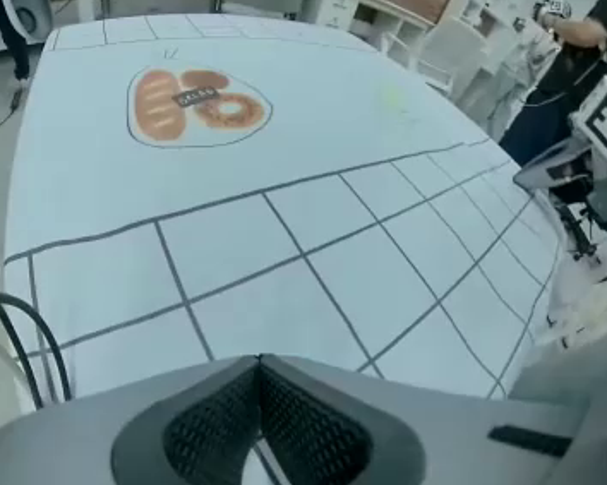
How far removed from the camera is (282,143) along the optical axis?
0.198 metres

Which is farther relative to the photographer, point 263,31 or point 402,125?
point 263,31

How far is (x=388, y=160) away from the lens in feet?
0.770

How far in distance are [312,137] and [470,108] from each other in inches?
134.86

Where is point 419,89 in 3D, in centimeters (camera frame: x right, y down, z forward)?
(21.3, -26.5, 41.0)

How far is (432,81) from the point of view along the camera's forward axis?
5.211 ft

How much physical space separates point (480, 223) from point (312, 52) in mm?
335

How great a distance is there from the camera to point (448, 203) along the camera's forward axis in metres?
0.231

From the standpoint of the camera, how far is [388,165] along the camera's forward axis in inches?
9.04

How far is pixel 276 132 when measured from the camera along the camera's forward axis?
20.3 cm

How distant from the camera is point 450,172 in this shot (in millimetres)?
267

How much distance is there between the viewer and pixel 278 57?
0.971 ft

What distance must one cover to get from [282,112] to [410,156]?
13.6cm

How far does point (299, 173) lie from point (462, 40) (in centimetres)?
197.7

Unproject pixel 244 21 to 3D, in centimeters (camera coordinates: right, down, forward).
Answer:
(-8.7, -38.9, 35.7)

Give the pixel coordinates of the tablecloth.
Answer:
[225,256]

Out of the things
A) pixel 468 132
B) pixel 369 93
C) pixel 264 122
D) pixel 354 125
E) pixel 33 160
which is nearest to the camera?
pixel 33 160

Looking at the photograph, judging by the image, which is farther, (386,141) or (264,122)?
(386,141)
